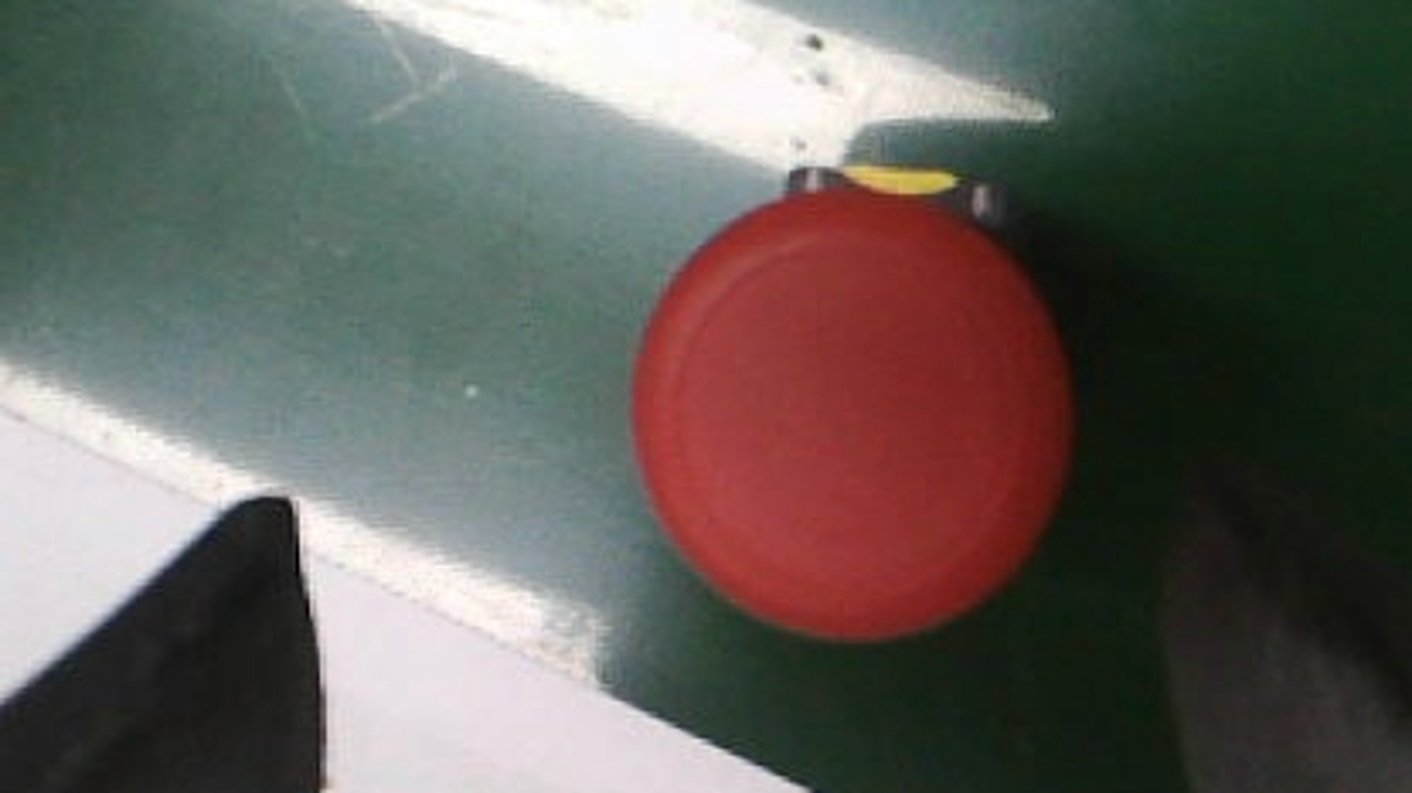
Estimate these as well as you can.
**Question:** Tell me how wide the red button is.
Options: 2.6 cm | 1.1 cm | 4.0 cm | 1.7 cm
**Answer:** 4.0 cm

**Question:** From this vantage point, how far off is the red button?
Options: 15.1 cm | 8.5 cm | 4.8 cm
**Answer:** 15.1 cm

